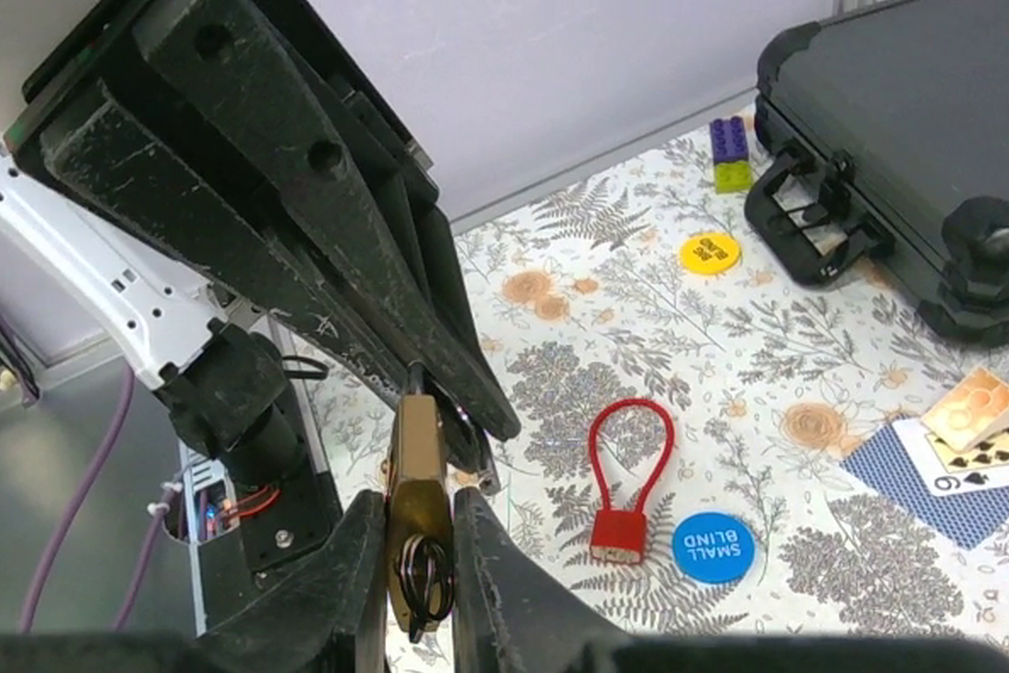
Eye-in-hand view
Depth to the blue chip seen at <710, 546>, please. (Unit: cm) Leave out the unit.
47.1
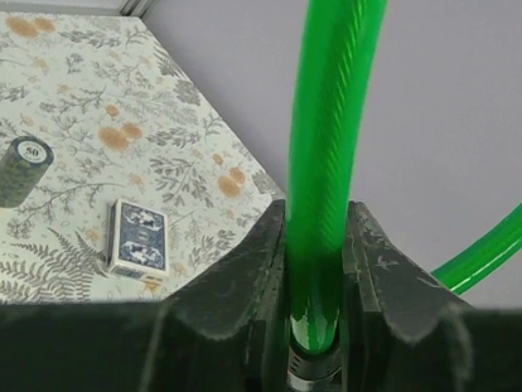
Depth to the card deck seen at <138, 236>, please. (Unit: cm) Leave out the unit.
60.1
